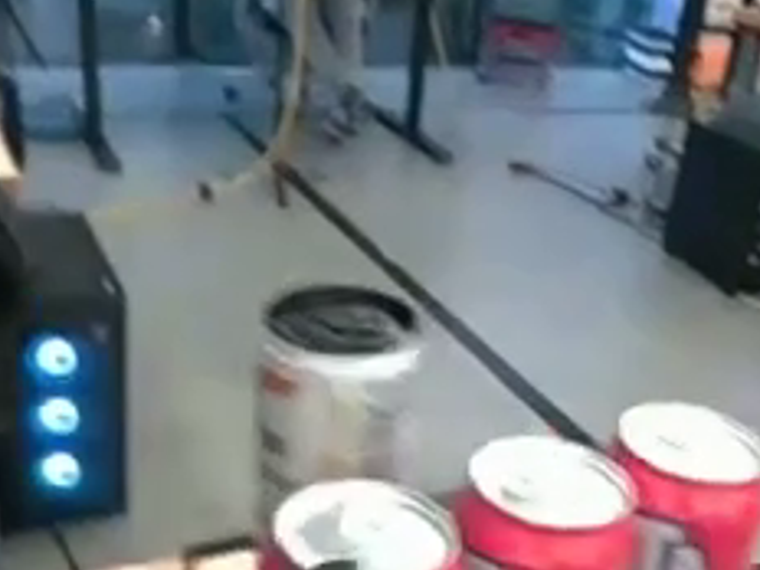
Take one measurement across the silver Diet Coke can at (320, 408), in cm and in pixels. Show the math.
Real size ≈ 5.0 cm
Edges: (260, 405), (407, 414)
Apparent size = √((407 − 260)² + (414 − 405)²) = 147 px
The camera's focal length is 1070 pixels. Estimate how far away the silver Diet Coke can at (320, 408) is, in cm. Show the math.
Distance from the camera = focal length × real size / apparent size = 1070 × 5.0 / 147 = 36.4 cm
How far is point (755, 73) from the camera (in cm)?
370.3
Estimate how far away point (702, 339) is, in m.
3.106
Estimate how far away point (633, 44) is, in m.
5.145
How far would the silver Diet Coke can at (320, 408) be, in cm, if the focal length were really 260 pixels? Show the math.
Distance from the camera = focal length × real size / apparent size = 260 × 5.0 / 147 = 8.8 cm
